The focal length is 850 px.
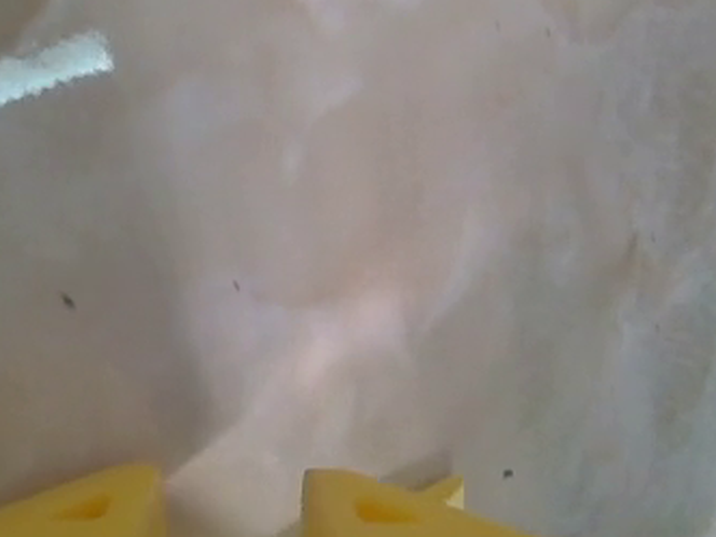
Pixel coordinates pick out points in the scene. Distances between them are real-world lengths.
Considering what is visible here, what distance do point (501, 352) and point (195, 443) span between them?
66 mm

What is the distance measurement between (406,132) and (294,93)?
0.023 m

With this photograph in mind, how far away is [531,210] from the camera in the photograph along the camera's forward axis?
151 mm

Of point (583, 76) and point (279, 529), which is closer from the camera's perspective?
point (279, 529)

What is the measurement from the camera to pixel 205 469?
0.102 metres

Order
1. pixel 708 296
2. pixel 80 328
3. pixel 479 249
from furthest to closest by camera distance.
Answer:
1. pixel 708 296
2. pixel 479 249
3. pixel 80 328

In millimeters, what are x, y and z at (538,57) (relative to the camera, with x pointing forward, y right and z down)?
(145, 30, -36)

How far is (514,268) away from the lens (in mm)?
149

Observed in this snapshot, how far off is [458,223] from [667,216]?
0.079 m

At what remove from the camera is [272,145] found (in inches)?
4.00

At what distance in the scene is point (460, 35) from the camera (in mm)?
128

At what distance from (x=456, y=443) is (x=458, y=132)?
5.0 centimetres

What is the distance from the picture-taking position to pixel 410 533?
0.078 meters

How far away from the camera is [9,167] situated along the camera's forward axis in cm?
7.6

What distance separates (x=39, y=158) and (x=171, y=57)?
0.062ft

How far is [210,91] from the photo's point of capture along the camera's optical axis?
9.3 centimetres

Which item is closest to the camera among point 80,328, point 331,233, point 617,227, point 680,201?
point 80,328

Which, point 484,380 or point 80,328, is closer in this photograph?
point 80,328

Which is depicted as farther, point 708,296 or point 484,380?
point 708,296

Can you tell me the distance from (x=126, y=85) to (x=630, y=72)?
0.118 m

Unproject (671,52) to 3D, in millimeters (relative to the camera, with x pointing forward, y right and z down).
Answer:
(185, 65, -45)

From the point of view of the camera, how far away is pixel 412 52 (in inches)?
4.71

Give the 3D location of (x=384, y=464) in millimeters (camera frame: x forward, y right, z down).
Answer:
(129, 3, 28)
